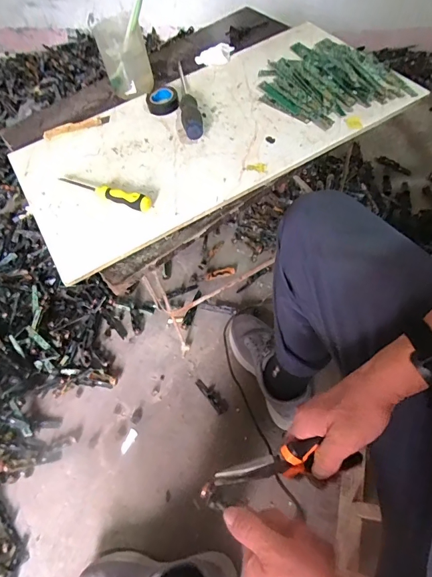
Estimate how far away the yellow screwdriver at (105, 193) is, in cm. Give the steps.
Edge pixels: (61, 177), (152, 207)
True size parallel to the image plane ~ 13.6 cm
Size in pixels = sqrt((152 - 61)**2 + (207 - 177)**2) = 96 px
Focal length ~ 380 px
Distance from the camera = focal length * true size / size in pixels = 380 * 13.6 / 96 = 53.8 cm
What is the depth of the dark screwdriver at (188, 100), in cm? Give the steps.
Edge pixels: (178, 62), (200, 137)
True size parallel to the image plane ~ 13.3 cm
Size in pixels = sqrt((200 - 178)**2 + (137 - 62)**2) = 78 px
Distance from the camera = focal length * true size / size in pixels = 380 * 13.3 / 78 = 64.8 cm
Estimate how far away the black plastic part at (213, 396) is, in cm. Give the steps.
Edge pixels: (198, 378), (223, 413)
True size parallel to the image plane ~ 9.7 cm
Size in pixels = sqrt((223 - 198)**2 + (413 - 378)**2) = 43 px
Distance from the camera = focal length * true size / size in pixels = 380 * 9.7 / 43 = 85.7 cm
